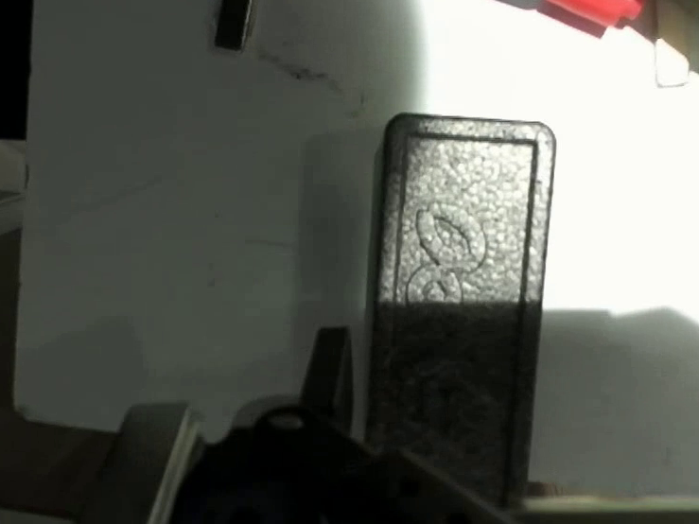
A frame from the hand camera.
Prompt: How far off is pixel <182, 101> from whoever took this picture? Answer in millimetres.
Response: Approx. 235 mm.

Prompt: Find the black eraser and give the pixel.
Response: <462, 288>

